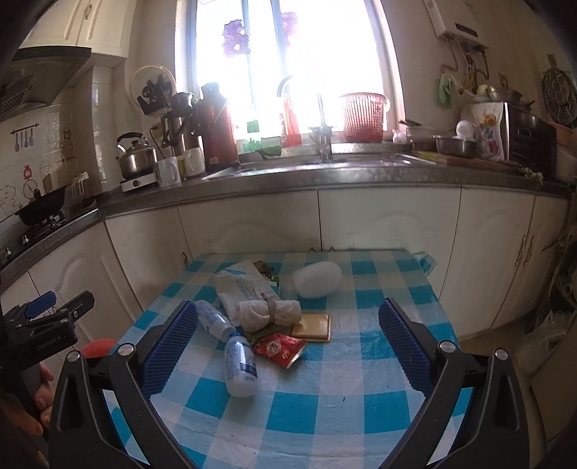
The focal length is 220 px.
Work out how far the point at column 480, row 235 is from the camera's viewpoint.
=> around 50.1 cm
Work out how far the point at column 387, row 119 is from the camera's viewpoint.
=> around 94.8 cm
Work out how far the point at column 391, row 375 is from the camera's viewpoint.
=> around 23.1 cm
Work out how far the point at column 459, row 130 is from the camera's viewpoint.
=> around 51.1 cm
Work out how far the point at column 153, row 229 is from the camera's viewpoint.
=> around 63.9 cm
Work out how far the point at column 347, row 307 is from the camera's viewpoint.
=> around 37.7 cm
